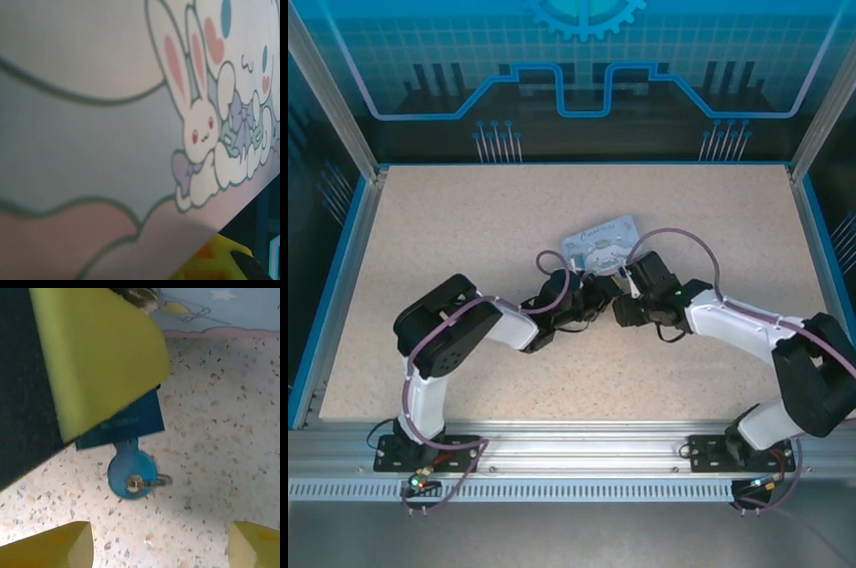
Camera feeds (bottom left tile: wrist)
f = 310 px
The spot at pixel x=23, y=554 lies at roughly 74mm from the camera.
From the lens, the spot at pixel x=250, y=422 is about 143mm away.
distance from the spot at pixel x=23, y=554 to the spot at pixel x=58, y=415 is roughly 39mm
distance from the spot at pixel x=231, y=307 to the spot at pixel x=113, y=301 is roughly 44mm
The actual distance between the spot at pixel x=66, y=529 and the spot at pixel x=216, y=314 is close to 80mm.
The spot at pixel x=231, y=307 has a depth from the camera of 94mm.
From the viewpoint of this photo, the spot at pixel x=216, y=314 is 101mm away.
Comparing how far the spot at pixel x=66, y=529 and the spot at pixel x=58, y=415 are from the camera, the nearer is the spot at pixel x=58, y=415.
